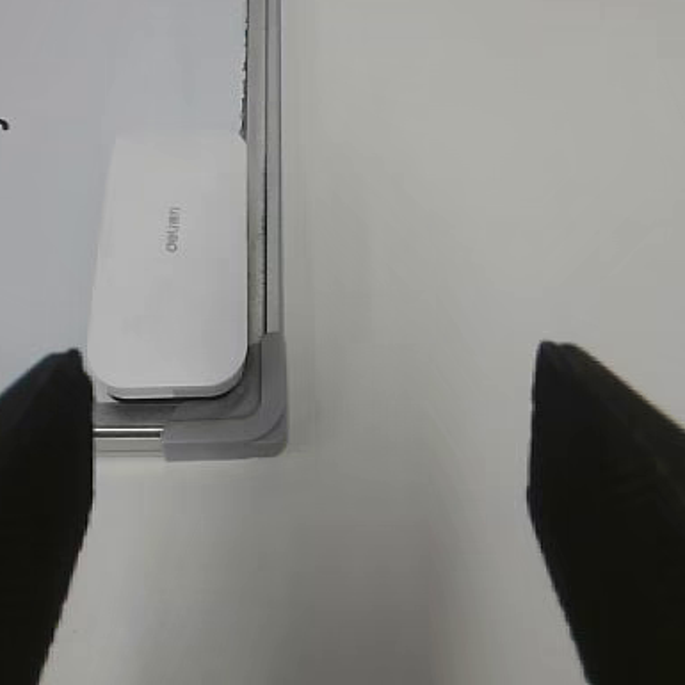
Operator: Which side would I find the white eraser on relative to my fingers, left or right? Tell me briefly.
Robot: To bring the tool in line with the white eraser, nudge it left.
